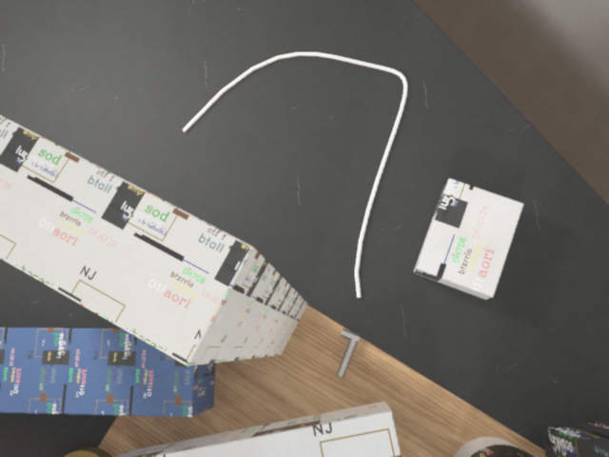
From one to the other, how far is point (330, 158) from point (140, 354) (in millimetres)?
257

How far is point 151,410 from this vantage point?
0.442 meters

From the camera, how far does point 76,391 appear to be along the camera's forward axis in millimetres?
450

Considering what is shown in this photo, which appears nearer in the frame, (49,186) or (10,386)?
(49,186)

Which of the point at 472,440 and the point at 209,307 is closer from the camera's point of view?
the point at 209,307

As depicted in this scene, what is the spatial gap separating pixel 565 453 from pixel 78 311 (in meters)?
0.451

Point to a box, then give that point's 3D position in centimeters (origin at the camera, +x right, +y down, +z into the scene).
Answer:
[468, 239], at (14.8, 1.0, 49.7)

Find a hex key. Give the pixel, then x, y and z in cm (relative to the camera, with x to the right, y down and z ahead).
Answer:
[348,351], at (4.1, 11.3, 50.6)

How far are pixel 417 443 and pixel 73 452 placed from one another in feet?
1.008

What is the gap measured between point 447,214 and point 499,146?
0.099 m

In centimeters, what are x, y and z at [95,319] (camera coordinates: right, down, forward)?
(-20.4, 8.9, 53.9)

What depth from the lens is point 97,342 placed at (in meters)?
0.457

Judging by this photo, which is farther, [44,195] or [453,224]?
[453,224]

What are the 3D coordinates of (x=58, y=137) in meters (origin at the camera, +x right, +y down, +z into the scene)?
(-0.260, -0.096, 0.583)

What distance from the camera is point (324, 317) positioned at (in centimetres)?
52.1

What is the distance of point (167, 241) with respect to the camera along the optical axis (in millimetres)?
229

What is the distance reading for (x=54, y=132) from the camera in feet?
1.917

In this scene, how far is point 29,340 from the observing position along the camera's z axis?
1.515 feet

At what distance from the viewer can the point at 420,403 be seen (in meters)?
0.498
